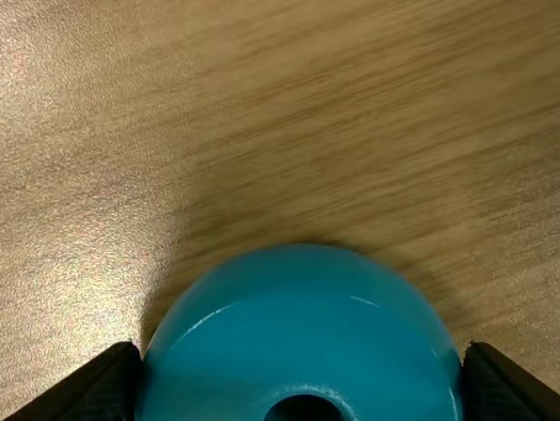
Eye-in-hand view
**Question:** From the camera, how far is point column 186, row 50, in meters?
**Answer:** 0.091 m.

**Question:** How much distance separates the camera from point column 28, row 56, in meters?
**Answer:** 0.092 m.

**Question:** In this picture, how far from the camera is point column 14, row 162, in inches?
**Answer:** 3.8 in.

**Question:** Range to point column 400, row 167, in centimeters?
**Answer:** 9.5 cm.

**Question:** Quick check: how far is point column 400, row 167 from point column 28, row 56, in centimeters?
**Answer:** 7.5 cm.

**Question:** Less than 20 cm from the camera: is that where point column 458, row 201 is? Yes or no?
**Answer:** Yes.

